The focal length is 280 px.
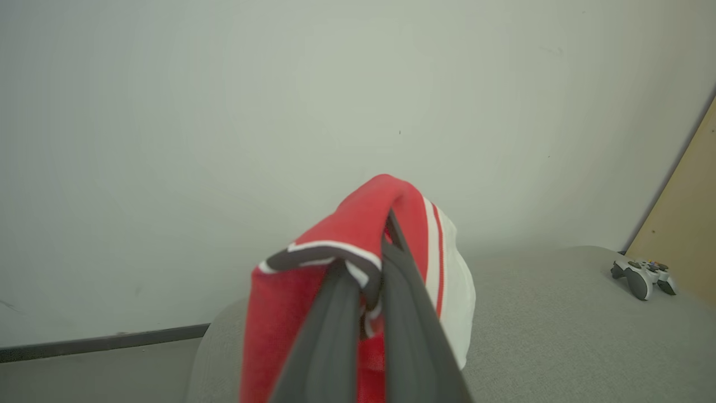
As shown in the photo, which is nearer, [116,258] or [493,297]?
[493,297]

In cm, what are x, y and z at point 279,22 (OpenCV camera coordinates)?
(-14.3, -35.6, 48.3)

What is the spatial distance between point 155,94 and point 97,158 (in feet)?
0.570

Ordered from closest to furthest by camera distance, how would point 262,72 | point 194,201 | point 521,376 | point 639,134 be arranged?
point 521,376 < point 262,72 < point 194,201 < point 639,134

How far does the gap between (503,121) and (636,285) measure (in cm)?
46.7

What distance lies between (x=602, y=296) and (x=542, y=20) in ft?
1.985

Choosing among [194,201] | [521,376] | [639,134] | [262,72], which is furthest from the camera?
[639,134]

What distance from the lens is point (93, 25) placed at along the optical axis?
0.423 metres

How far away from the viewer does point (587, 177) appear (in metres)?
0.849

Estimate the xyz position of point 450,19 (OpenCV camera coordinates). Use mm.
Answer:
(182, -408, 546)

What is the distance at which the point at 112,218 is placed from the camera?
572 millimetres

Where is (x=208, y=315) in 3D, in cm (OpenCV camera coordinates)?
(-41.3, 25.4, 74.9)

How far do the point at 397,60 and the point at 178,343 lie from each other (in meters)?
0.958

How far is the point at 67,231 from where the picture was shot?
1.834 ft

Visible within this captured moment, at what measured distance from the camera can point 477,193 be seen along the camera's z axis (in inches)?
30.35

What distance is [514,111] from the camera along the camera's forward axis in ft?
2.214

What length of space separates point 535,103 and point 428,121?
0.288 meters

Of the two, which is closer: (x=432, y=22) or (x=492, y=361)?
(x=492, y=361)

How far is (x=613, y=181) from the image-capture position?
0.891 m

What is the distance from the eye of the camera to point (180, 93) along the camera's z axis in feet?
1.647

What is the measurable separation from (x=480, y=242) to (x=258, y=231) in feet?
2.163

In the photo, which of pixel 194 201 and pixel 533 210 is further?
pixel 533 210

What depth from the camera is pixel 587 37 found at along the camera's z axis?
24.63 inches
